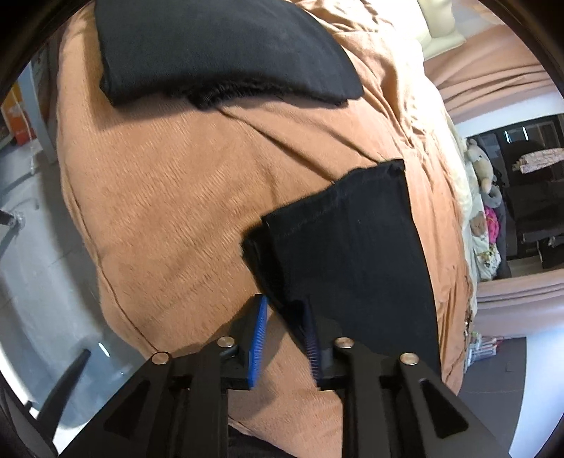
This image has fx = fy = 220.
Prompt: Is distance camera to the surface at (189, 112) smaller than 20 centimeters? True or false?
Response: true

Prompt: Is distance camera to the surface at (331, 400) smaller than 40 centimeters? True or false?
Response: true

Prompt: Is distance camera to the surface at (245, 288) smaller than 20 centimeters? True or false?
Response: true

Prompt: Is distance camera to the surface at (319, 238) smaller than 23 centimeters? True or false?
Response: true

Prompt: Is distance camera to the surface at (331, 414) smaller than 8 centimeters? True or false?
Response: false

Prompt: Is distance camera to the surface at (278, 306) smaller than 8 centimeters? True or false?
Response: false

